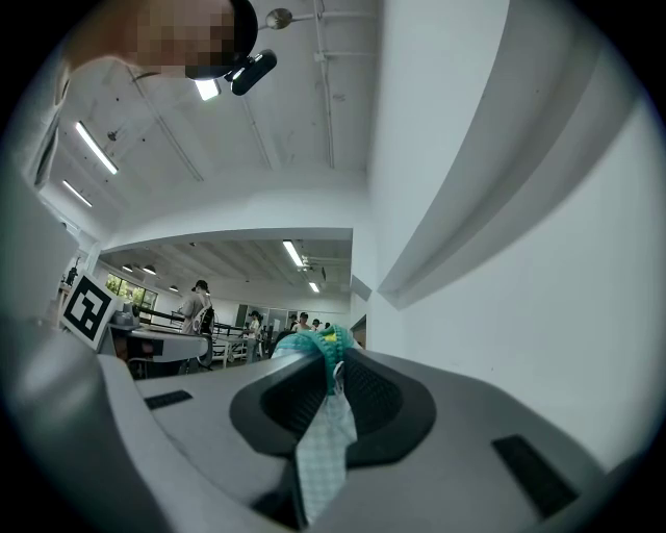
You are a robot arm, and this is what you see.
| point x=474, y=348 range from camera | 1.1 feet |
| Distance (point x=377, y=292, point x=344, y=148) | 5.6 feet |
| point x=344, y=148 depth estimate | 5.3 feet |
| point x=280, y=295 depth from viewpoint | 19.4 feet |
| point x=431, y=163 ↔ point x=306, y=206 distance | 4.9 feet |
